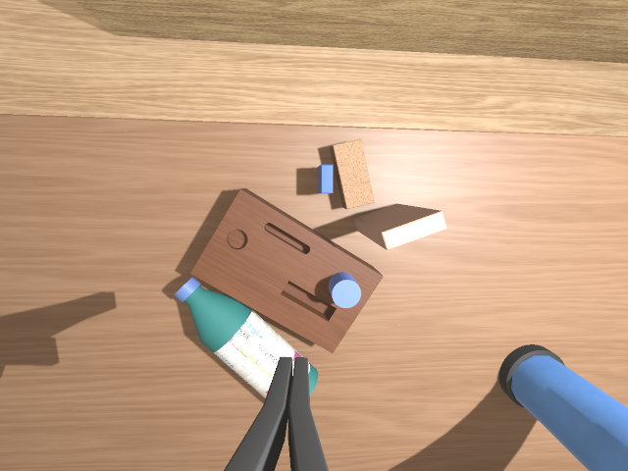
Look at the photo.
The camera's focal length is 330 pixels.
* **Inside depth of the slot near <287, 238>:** 1.6 cm
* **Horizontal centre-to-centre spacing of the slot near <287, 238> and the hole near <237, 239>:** 5.7 cm
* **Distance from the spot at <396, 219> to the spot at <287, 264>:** 13.5 cm
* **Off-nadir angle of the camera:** 9°
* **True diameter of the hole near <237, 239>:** 2.3 cm
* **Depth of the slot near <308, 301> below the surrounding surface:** 1.9 cm
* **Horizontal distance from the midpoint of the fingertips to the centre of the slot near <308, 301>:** 6.1 cm
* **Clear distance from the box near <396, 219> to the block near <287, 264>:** 2.9 cm
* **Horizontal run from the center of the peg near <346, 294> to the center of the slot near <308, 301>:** 4.4 cm
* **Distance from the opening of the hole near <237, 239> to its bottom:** 0.8 cm
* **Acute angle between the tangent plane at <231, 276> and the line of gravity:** 90°
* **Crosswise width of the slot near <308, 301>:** 1.9 cm
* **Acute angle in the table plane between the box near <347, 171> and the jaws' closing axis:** 76°
